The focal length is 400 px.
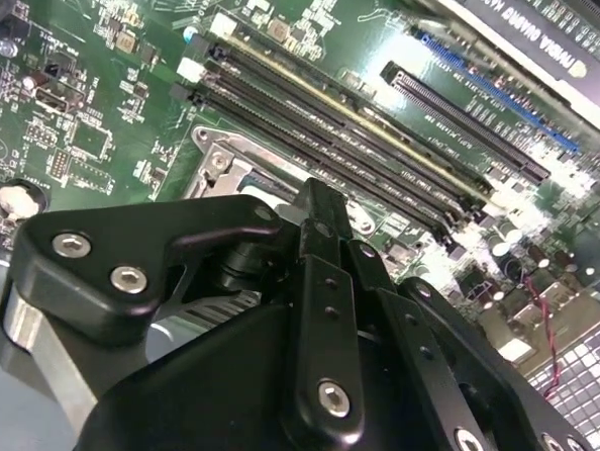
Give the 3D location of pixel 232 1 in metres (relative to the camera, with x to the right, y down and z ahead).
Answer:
(-0.027, -0.090, 0.158)

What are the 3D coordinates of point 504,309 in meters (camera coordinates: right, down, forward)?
(0.119, 0.049, 0.234)

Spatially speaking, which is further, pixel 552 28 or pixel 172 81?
pixel 172 81

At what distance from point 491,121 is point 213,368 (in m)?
0.171

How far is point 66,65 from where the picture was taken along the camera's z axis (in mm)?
170

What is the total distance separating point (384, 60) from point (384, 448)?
0.493 ft

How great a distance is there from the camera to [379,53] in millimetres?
168

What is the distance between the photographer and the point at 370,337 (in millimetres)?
97

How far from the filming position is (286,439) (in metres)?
0.063

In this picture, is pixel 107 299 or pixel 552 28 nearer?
pixel 107 299

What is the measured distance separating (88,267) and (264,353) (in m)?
0.036

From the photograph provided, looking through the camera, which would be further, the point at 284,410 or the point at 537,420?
the point at 537,420

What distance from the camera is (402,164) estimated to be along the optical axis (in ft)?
0.629

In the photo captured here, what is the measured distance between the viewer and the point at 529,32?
0.332 feet

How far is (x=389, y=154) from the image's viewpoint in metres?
0.190

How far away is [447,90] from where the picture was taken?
176 mm

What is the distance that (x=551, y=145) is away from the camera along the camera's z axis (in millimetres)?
190

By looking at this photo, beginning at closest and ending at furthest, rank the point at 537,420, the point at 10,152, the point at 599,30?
the point at 537,420, the point at 599,30, the point at 10,152

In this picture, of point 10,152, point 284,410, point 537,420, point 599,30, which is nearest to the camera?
point 284,410

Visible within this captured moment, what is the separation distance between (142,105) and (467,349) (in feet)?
0.534

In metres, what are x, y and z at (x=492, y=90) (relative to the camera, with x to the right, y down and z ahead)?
(0.084, -0.059, 0.174)

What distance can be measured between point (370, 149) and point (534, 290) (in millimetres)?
125

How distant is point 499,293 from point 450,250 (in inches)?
1.96
